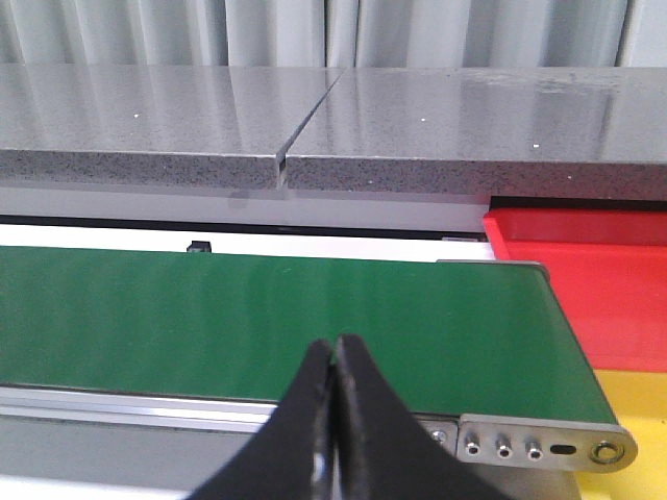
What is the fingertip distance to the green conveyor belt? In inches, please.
7.9in away.

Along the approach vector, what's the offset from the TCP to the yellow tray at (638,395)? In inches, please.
Roughly 7.0in ahead of the tips.

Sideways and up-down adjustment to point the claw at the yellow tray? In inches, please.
Shift it 7.5in right and 5.5in down.

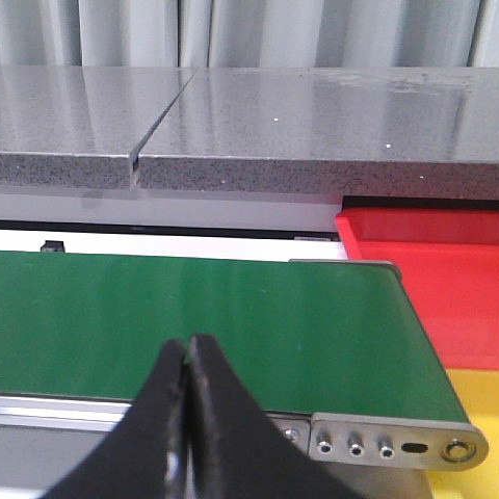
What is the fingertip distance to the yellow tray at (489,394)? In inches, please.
11.6in away.

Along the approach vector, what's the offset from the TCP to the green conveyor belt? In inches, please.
Roughly 6.5in ahead of the tips.

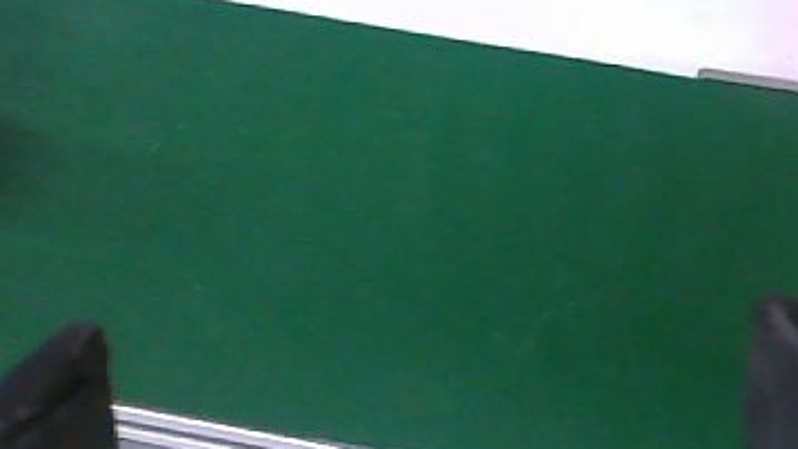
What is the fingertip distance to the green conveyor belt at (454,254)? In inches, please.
7.9in away.

